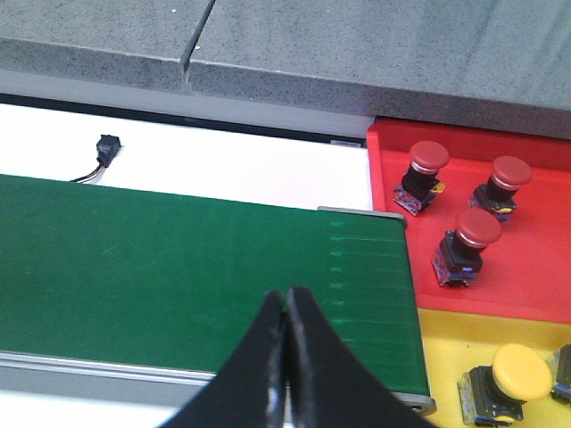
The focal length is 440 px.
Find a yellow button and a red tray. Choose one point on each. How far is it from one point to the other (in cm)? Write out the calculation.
Yellow button: at (511, 379), depth: about 28.7 cm
Red tray: at (534, 276), depth: about 43.4 cm
Gap in the image plane: about 10.7 cm
Depth gap = 43.4 - 28.7 = 14.7 cm
Total distance = sqrt(gap in the image plane^2 + depth gap^2) = sqrt(10.7^2 + 14.7^2) = 18.2 cm
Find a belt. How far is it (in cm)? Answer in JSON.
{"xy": [178, 259], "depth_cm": 33.4}
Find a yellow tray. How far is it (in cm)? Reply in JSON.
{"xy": [447, 344], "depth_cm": 38.1}
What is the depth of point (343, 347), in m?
0.083
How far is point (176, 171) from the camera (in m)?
0.494
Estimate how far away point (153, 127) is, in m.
0.542
